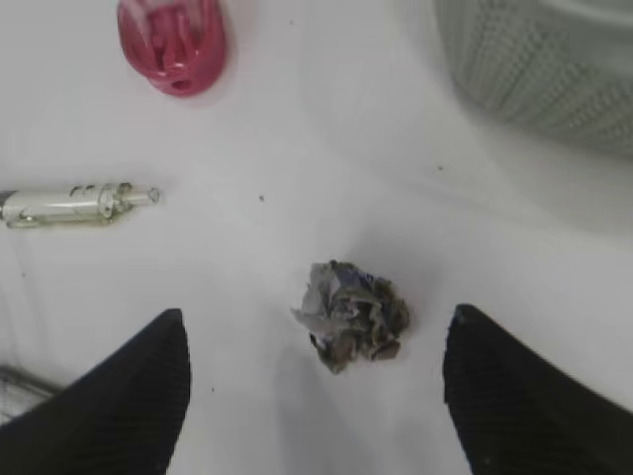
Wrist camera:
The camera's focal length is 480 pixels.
Distance from the claw tips to the pink sharpener is estimated at 11.9 cm.
